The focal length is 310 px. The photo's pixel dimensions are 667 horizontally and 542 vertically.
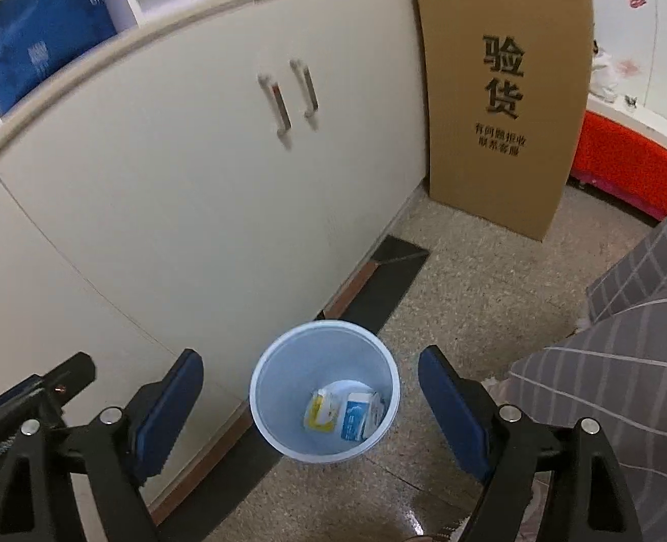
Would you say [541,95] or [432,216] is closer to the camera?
[541,95]

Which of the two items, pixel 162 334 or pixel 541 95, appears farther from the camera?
pixel 541 95

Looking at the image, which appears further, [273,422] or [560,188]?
[560,188]

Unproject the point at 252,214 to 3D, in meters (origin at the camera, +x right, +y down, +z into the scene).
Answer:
(-0.127, -0.090, 0.478)

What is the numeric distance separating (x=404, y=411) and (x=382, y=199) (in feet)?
1.788

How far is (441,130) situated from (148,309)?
34.45 inches

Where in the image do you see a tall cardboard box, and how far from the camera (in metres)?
[503,90], 0.616 metres

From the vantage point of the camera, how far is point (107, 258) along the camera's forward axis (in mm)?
305

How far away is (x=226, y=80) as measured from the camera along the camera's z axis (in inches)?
13.31

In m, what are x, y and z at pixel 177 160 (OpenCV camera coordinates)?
(-0.189, -0.136, 0.335)

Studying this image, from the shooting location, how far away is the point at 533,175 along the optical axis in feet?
2.423

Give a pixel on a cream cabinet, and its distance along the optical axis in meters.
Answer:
(207, 197), 0.396 meters

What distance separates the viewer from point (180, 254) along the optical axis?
395 mm

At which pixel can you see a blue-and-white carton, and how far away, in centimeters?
(357, 419), 62.8 centimeters

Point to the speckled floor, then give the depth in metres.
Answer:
[462, 320], 0.776 metres

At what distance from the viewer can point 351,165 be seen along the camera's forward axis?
64.8 centimetres

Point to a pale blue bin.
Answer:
(324, 396)

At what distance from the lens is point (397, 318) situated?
81.6 centimetres

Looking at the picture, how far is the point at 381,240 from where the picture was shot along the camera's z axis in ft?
3.199

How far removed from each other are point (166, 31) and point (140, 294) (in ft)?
1.102

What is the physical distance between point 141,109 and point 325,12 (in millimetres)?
356

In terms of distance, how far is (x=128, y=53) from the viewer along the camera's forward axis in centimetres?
21.9
